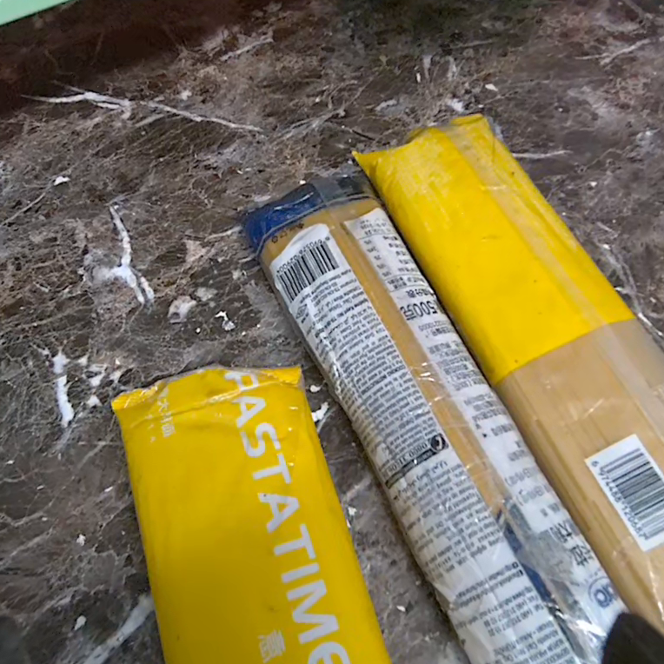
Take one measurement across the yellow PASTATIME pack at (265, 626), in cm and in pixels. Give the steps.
Physical size ≈ 8.1 cm
Opposite edges: (163, 656), (369, 596)
Size in the image = √((369 − 163)² + (656 − 596)²) = 215 px
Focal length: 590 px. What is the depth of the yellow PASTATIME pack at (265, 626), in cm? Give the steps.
Distance = focal length × physical size ÷ size in the image = 590 × 8.1 ÷ 215 = 22.2 cm
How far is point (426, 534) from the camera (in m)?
0.238
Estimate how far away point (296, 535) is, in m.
0.234
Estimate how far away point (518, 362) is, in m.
0.276
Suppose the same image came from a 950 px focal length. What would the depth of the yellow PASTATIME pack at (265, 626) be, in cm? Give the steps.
Distance = focal length × physical size ÷ size in the image = 950 × 8.1 ÷ 215 = 35.8 cm
